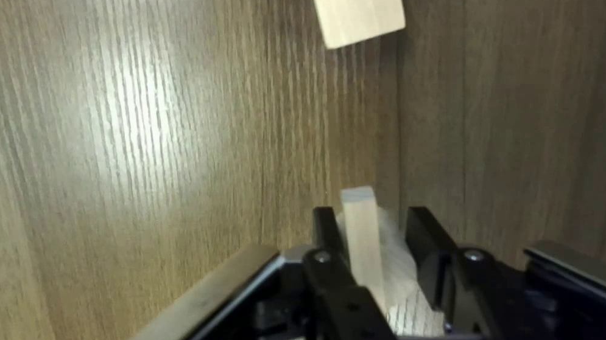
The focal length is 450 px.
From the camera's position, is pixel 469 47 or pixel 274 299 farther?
pixel 469 47

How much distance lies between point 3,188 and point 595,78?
0.278 metres

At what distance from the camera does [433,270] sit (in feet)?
0.414

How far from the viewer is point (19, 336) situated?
24.7cm

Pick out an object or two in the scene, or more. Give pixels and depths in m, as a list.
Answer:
- thin pale wooden brick (363,228): 0.163 m

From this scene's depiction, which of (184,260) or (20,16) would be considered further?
(184,260)

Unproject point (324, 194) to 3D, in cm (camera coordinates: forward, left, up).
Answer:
(21.5, -1.0, -1.2)

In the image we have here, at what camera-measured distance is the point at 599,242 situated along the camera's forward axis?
0.217 meters

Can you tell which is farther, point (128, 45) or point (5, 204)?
point (5, 204)

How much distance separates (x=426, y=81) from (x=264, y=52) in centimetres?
7.2

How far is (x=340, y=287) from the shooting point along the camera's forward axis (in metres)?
0.104

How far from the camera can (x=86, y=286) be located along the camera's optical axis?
0.236 m

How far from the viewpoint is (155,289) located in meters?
0.235

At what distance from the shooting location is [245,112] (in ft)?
0.670

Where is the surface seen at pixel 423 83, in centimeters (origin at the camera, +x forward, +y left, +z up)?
(19.7, -5.3, 3.8)

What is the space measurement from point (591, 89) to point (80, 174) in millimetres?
236

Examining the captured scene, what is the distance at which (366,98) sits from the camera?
20.0 centimetres

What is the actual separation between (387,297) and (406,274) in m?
0.010
